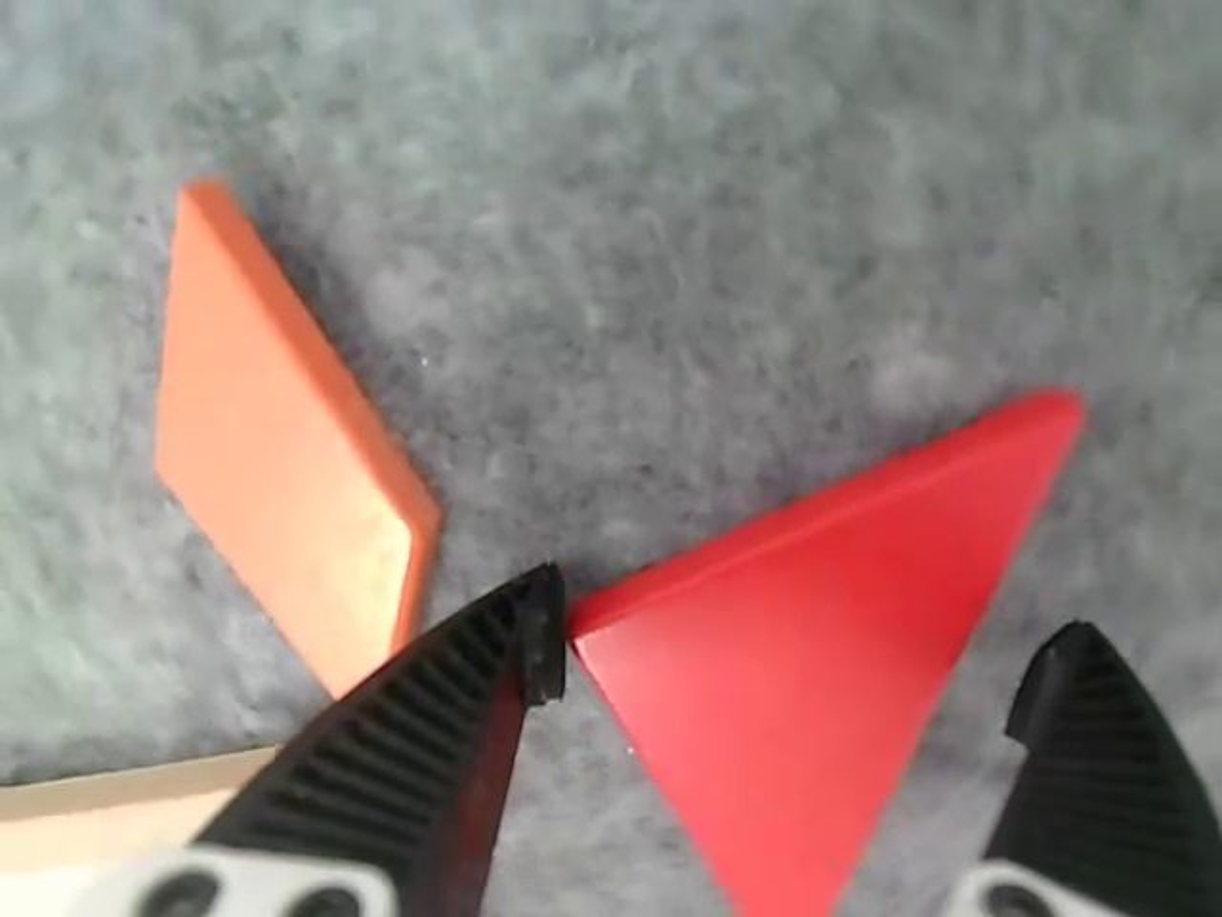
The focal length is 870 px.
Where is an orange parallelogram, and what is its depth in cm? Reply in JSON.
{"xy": [285, 459], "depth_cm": 10.5}
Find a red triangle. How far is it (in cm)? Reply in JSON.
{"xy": [841, 574], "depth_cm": 11.2}
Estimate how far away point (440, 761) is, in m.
0.091
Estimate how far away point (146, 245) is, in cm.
10.9
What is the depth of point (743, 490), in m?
0.116
